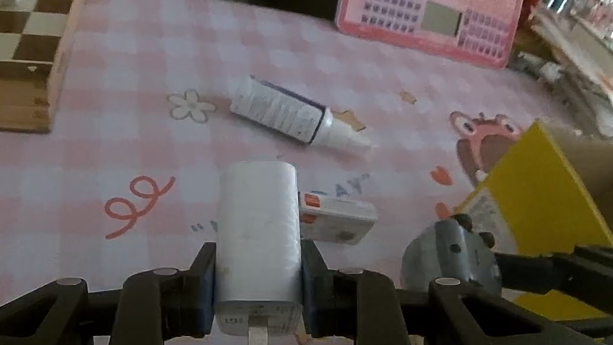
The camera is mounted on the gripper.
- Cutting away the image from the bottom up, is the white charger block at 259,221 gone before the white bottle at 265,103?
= yes
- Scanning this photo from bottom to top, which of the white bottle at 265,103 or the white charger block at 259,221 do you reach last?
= the white bottle
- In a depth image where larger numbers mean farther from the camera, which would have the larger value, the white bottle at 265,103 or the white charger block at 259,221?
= the white bottle
